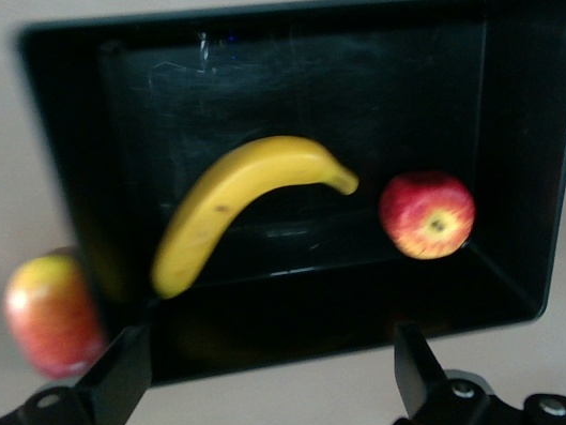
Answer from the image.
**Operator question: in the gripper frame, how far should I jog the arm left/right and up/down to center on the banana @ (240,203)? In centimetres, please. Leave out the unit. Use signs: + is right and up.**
-3.6, 2.8

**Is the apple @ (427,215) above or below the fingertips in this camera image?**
above

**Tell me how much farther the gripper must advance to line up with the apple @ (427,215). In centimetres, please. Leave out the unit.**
15.1

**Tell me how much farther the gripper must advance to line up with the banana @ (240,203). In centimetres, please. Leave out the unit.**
15.2

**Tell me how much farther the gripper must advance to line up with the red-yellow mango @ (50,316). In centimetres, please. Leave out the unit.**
14.2

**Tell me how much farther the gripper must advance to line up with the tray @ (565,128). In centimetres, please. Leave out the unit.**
11.9

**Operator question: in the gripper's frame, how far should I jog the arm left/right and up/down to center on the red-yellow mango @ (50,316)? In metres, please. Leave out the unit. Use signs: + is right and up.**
-0.179, -0.057

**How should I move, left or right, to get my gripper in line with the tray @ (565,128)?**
right

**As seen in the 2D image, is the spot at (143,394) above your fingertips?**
no

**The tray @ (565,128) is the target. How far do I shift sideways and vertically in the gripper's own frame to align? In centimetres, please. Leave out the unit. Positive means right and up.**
18.7, 8.4

